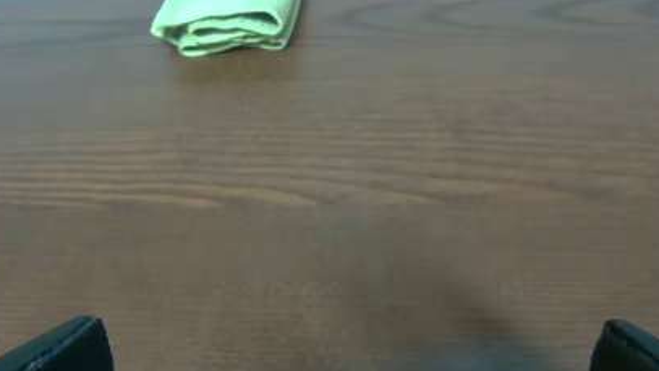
Q1. Depth comparison between the spot at (154, 67) and the spot at (217, 247): which is farther?
A1. The spot at (154, 67) is further away.

Q2. Depth-wise, how much farther is the spot at (276, 7) than the spot at (439, 148) (cm)?
A2. Around 9.1 centimeters deeper.

Q3. What distance separates the spot at (493, 67) from the camera (cm)?
A3. 42.8 centimeters from the camera.

Q4. depth from camera for the spot at (447, 250)
Report lengths in cm.
A4. I'd say 29.5 centimeters.

